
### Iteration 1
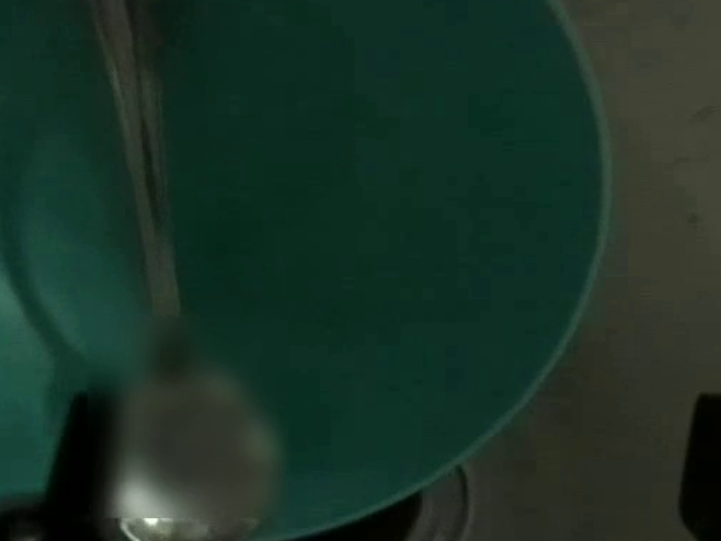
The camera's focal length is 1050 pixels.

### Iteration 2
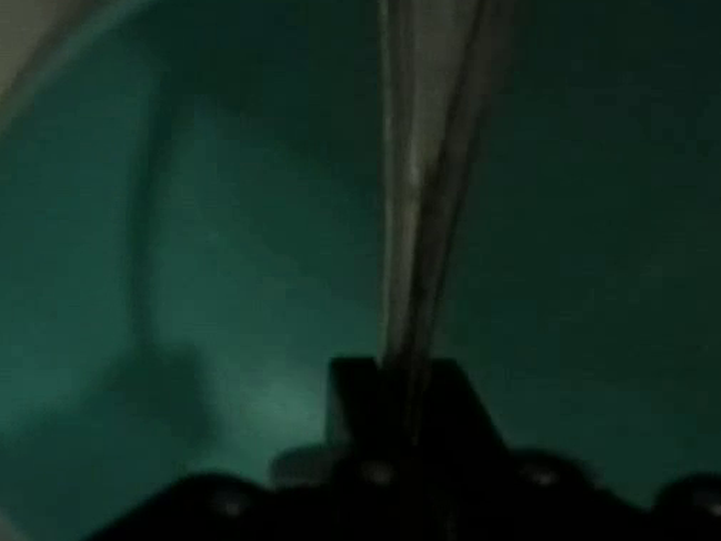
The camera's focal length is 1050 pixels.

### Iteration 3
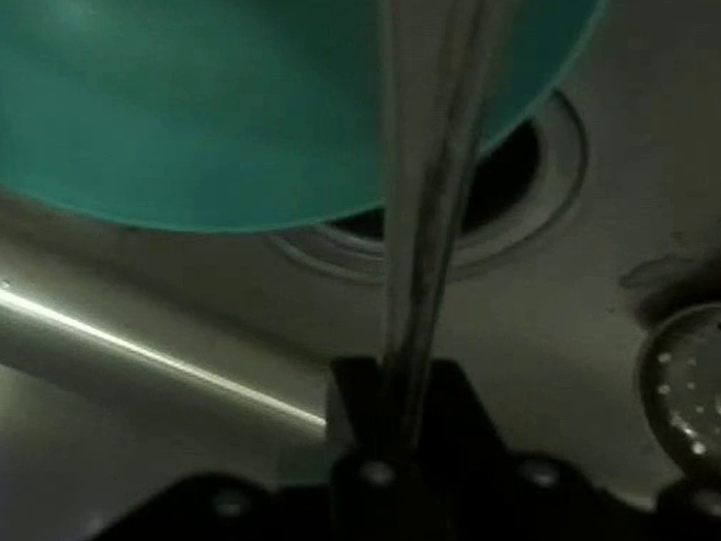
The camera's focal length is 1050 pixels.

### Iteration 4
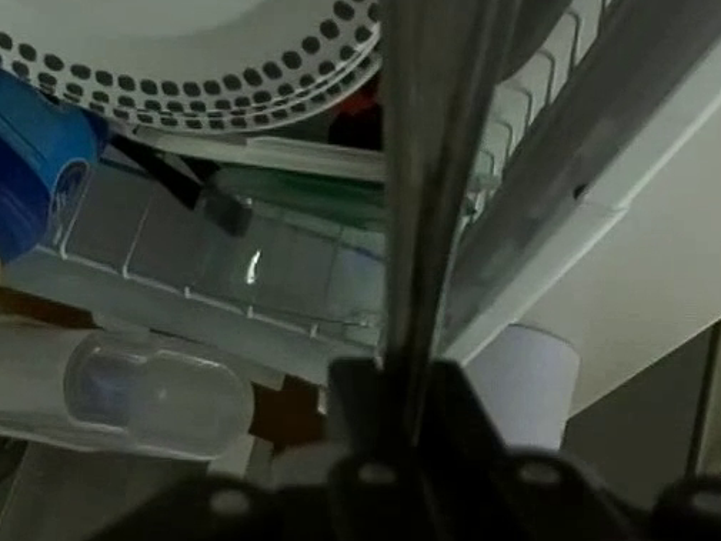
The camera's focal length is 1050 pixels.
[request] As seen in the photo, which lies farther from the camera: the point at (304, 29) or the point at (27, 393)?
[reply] The point at (27, 393) sits farther back.
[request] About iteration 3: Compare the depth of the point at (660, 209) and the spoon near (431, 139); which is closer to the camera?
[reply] The spoon near (431, 139) is the nearer one.
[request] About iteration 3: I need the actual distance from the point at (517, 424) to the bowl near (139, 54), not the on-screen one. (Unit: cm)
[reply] Roughly 26.9 centimetres in a straight line.
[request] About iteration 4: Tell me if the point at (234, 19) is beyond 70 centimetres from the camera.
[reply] nope
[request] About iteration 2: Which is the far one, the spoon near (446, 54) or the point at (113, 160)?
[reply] Looks like the point at (113, 160).
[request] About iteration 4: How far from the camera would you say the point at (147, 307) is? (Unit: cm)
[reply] The depth is 76.4 centimetres.
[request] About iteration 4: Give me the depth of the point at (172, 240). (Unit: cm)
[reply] I'd say 76.1 centimetres.
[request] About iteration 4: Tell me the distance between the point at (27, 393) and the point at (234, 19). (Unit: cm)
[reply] About 50.4 centimetres.
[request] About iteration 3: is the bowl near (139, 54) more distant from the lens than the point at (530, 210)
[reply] nope
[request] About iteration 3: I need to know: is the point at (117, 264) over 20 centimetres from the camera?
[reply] yep
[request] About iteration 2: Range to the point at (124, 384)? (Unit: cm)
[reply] Looks like 20.1 centimetres.
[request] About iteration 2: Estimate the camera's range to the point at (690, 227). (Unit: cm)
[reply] It's about 19.3 centimetres away.
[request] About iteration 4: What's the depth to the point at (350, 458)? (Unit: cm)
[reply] I'd say 13.1 centimetres.
